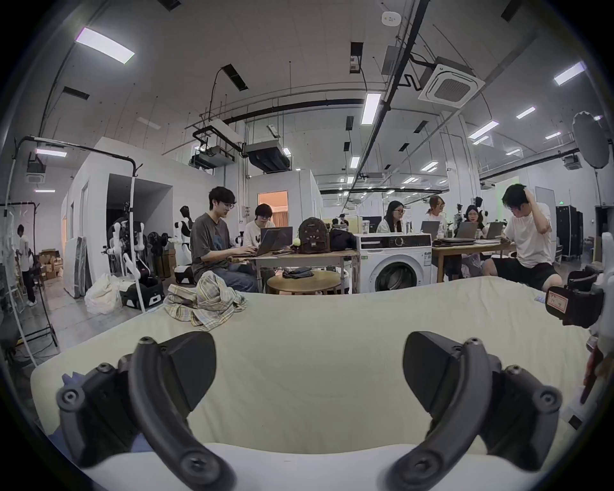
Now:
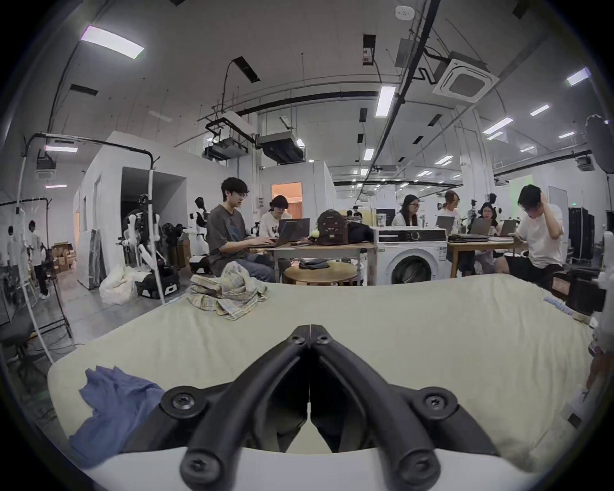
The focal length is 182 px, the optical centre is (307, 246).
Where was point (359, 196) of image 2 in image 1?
[346, 204]
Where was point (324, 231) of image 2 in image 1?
[306, 239]
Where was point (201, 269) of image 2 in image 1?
[186, 279]
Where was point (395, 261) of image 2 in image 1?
[379, 268]
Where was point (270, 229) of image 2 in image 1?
[253, 238]
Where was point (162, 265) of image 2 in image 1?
[146, 275]
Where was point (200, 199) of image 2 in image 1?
[185, 208]
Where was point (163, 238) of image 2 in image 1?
[148, 247]
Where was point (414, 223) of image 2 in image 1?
[399, 229]
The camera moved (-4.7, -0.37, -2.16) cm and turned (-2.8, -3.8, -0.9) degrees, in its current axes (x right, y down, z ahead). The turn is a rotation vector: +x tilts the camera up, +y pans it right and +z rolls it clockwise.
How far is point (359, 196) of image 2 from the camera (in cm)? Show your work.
Match in image 1: (346, 204)
Lens distortion: small
With the camera's turn undone = (346, 204) rotated by (2.8, 3.8, 0.9) degrees = (360, 194)
Shift in y = 194 − 196 = -2 px, too small to triangulate
Estimated depth ≈ 714.9 cm
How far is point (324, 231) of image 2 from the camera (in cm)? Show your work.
Match in image 1: (306, 239)
Lens distortion: small
With the camera's turn undone = (306, 239) rotated by (2.8, 3.8, 0.9) degrees = (318, 230)
Shift in x = 318 − 324 = -6 px, too small to triangulate
Estimated depth ≈ 133.4 cm
